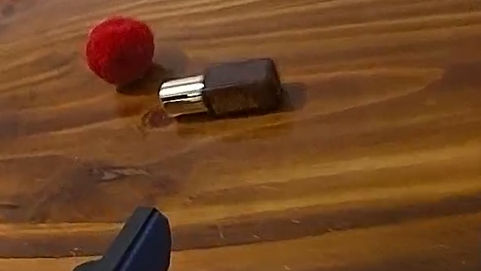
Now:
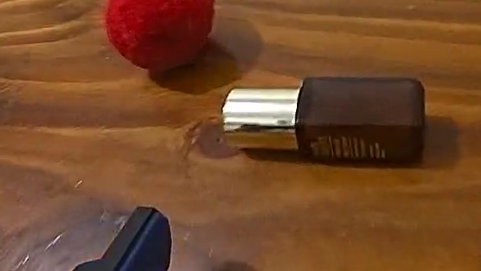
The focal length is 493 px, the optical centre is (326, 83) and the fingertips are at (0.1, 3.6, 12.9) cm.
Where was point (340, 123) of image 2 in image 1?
[226, 86]
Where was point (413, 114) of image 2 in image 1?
[267, 74]
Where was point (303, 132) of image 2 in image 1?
[206, 97]
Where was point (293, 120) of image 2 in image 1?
[200, 91]
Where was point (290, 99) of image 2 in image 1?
[198, 81]
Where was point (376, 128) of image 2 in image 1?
[246, 86]
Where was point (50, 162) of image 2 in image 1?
[56, 150]
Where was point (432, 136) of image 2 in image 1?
[289, 94]
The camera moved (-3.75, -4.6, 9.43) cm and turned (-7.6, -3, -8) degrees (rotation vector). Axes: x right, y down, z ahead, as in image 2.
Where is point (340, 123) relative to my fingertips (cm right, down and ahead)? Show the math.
Match in image 1: (226, 86)
Lens distortion: small
Corrected for the turn = (226, 86) rotated by (7.6, 3, 8) degrees = (257, 9)
Shift in y = 9 - 123 = -114 px
Pixels from centre = 9 - 83 = -74 px
Depth = (focal length * move down - pixels from centre * move ahead) / shift = (493 * (-4.6) - (-74) * 9.43) / (-114) = (-2267.8 - (-697.82)) / (-114) = -1569.98 / (-114) = 13.8 cm
Right of the camera = (x - centre x) * depth / focal length = (340 - 326) * 13.8 / 493 = 0.4 cm
Down from the camera = (y - centre y) * depth / focal length = (123 - 83) * 13.8 / 493 = 1.1 cm
Offset = (right, down, depth) - fingertips = (0.4, 1.1, 13.8) - (0.1, 3.6, 12.9) = (0.3, -2.5, 0.9) cm
Between the fingers? no
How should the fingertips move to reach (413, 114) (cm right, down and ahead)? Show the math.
Match in image 1: (267, 74)
Lens distortion: small
Corrected for the turn = (267, 74) rotated by (7.6, 3, 8) degrees = (299, 2)
Shift in x = 299 - 413 = -114 px
Pixels from centre = 299 - 326 = -27 px
Depth = (focal length * move right - pixels from centre * move ahead) / shift = (493 * (-3.75) - (-27) * 9.43) / (-114) = (-1848.75 - (-254.61)) / (-114) = -1594.14 / (-114) = 14.0 cm
Right of the camera = (x - centre x) * depth / focal length = (413 - 326) * 14.0 / 493 = 2.5 cm
Down from the camera = (y - centre y) * depth / focal length = (114 - 83) * 14.0 / 493 = 0.9 cm
Offset = (right, down, depth) - fingertips = (2.5, 0.9, 14.0) - (0.1, 3.6, 12.9) = (2.4, -2.7, 1.1) cm
Between the fingers? no
